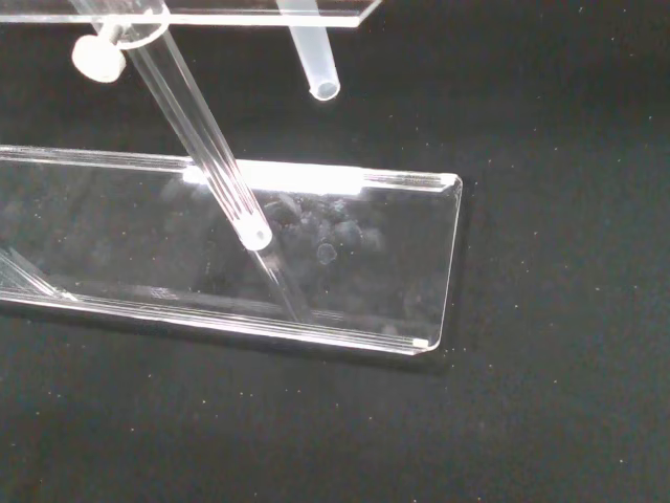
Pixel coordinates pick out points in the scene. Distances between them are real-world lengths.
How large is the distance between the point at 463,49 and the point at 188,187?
17.8cm

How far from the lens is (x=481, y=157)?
0.34 meters

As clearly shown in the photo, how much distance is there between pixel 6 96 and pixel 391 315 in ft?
1.00

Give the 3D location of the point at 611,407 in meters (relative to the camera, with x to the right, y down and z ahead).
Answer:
(0.112, 0.063, 0.263)

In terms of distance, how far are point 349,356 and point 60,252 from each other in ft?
0.57

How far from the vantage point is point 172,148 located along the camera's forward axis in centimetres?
37.9

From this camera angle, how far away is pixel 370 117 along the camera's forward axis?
1.193 ft

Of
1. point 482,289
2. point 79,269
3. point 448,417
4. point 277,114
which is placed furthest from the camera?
point 277,114

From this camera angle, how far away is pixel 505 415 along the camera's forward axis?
0.27 meters

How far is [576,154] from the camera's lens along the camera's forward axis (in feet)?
1.07

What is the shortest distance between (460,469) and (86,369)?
183 mm

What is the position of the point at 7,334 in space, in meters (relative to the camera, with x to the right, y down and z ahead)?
(-0.170, 0.042, 0.332)

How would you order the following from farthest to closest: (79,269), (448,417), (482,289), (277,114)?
(277,114) > (79,269) > (482,289) > (448,417)

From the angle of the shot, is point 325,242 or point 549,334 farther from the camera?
point 325,242

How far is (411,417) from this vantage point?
27.5cm

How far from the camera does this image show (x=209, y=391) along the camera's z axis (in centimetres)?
29.7

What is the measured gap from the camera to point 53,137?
1.310 feet

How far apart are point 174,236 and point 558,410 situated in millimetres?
207

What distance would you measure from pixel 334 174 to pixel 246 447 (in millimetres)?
148

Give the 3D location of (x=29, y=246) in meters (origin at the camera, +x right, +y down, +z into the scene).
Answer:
(-0.170, -0.003, 0.356)

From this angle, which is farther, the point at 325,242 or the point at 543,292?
the point at 325,242

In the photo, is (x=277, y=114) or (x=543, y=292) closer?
(x=543, y=292)

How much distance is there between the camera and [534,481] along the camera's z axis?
25.4 cm
